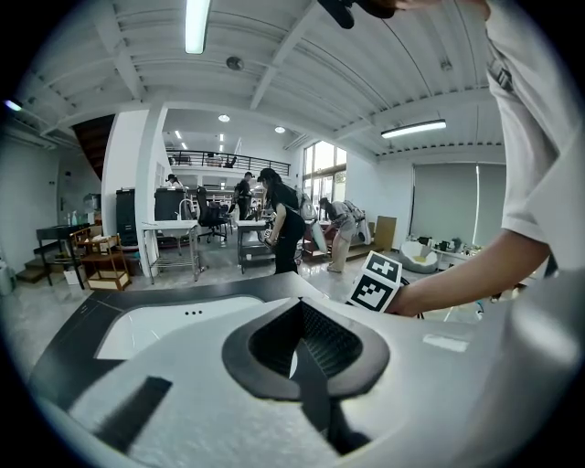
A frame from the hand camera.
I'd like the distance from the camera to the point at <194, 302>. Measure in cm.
Close to 37.6 centimeters.
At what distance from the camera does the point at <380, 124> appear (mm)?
It's 1931 millimeters away.
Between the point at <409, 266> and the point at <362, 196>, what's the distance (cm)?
Straight line: 277.5 centimeters.
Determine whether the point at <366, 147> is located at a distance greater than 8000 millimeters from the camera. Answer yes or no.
No.
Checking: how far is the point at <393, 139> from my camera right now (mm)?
Close to 2555 millimeters.
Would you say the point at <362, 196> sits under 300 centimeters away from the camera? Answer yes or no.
No.
